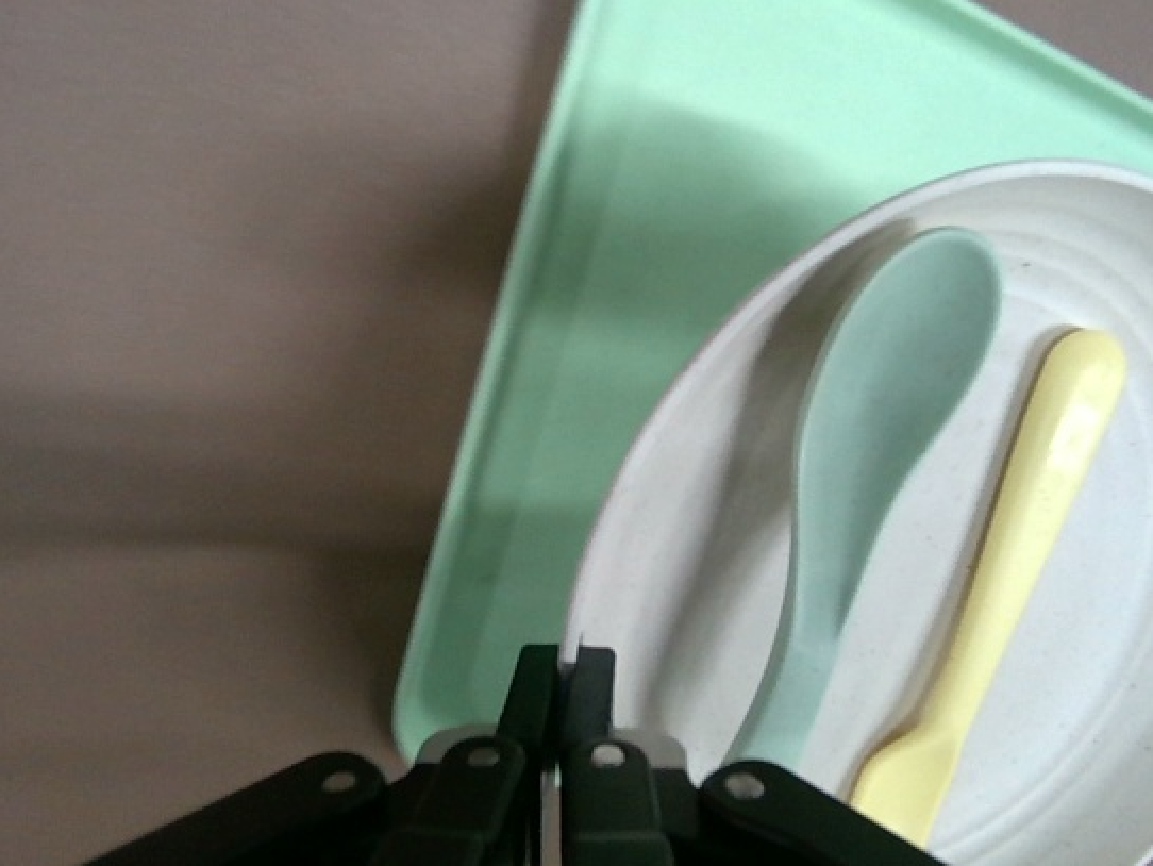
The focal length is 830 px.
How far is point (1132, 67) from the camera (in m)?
0.27
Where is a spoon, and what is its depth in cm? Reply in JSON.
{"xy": [905, 347], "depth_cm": 16.7}
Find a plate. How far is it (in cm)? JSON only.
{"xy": [1132, 681], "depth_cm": 23.0}
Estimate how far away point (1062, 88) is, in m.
0.26
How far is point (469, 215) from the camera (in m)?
0.20
